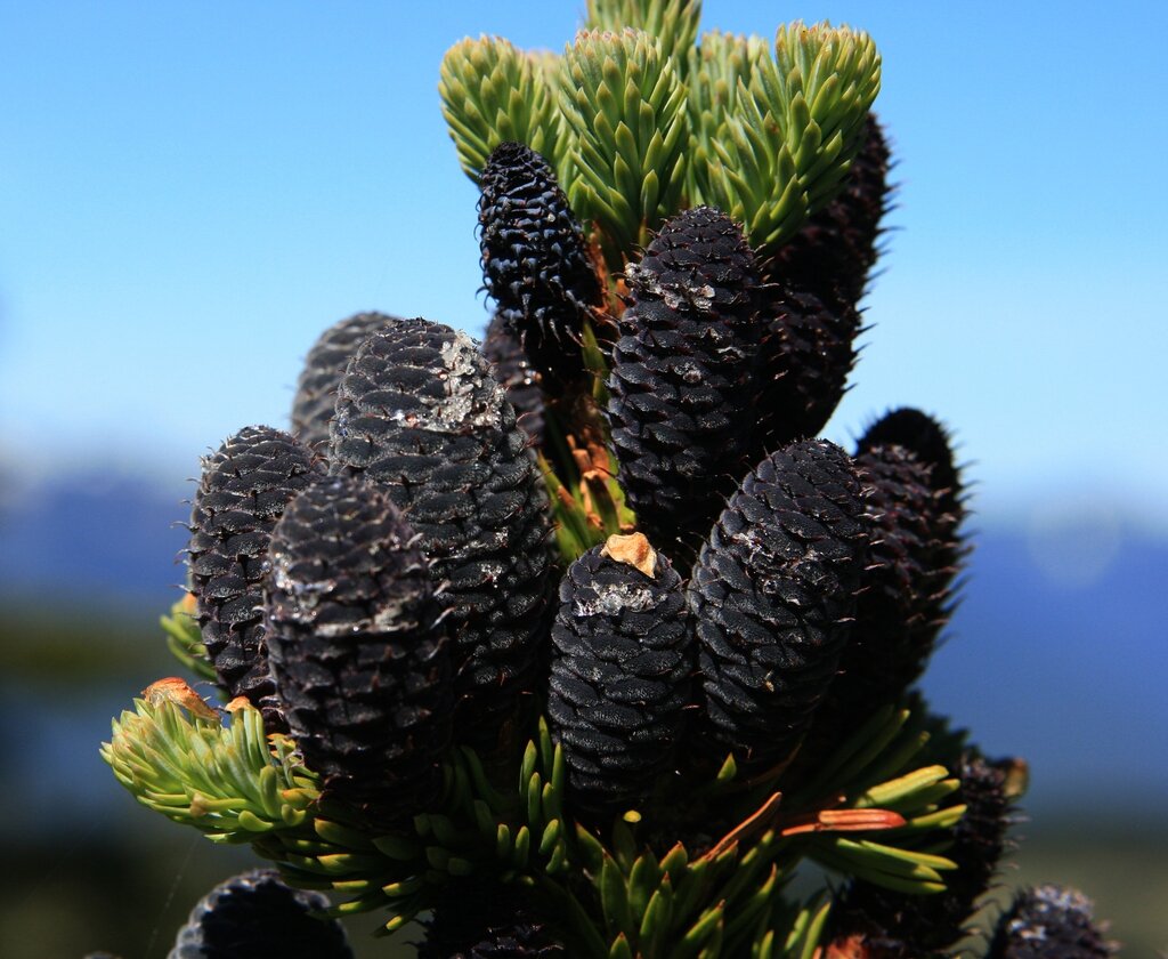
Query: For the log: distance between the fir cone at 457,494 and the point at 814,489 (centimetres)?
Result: 6 centimetres.
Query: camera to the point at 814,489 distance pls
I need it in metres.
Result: 0.27 metres.
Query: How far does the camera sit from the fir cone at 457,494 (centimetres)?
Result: 26 centimetres.
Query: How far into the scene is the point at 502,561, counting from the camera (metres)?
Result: 0.27 metres.
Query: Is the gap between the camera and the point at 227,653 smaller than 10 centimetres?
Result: No.
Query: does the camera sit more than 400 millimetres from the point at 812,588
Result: No.
